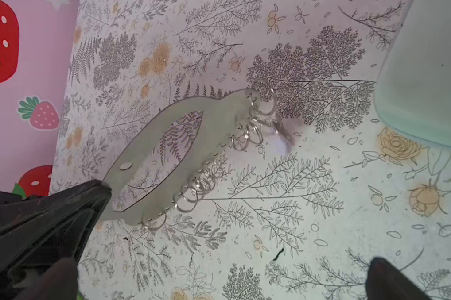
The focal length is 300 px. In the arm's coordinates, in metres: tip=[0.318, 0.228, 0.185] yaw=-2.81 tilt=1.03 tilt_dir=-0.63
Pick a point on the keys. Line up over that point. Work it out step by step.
Keys: pixel (281, 131)
Going straight down, the gripper lands at: (382, 238)
Offset right in the image ≈ -0.074 m
Offset up in the image ≈ 0.086 m
Image right, in the arm's axes = (cos(yaw), sin(yaw)) = (cos(-2.81), sin(-2.81)) = (-0.946, -0.326)
Image up, in the arm's axes = (-sin(yaw), cos(yaw)) = (0.326, -0.946)
Move = offset right × image right + offset up × image up = -0.074 × (-0.946, -0.326) + 0.086 × (0.326, -0.946) = (0.098, -0.057) m
New position = tip + move = (0.318, 0.228) + (0.098, -0.057) = (0.416, 0.171) m
Distance to move = √(0.098² + (-0.057)²) = 0.113 m
Lined up already (within 0.02 m)? 0.113 ≥ 0.02, so no
